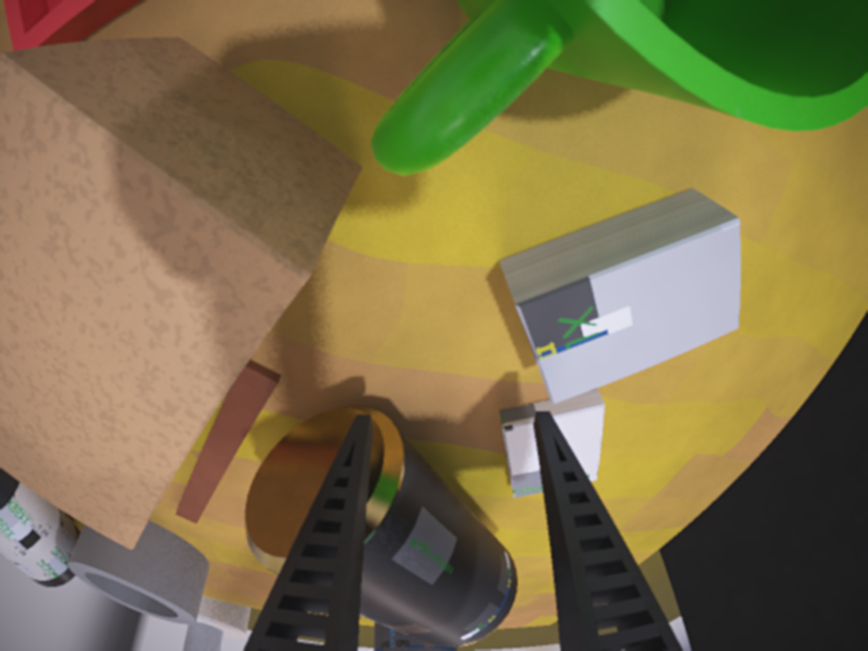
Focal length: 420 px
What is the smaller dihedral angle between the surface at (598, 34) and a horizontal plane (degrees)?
90
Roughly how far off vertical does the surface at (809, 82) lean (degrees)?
0
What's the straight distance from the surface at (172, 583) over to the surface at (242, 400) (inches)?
7.1
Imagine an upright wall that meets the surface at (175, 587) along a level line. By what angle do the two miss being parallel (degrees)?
0
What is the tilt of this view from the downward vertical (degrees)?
35
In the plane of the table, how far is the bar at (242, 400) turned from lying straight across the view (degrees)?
54
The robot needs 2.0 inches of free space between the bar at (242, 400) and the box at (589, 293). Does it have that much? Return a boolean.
True
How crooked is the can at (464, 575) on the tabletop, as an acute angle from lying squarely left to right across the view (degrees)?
64
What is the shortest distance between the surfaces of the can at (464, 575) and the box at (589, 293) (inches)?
1.8
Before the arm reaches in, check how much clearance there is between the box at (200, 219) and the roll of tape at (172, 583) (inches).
4.9
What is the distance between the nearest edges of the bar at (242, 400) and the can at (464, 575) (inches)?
0.5
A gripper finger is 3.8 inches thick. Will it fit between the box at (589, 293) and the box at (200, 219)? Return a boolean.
False
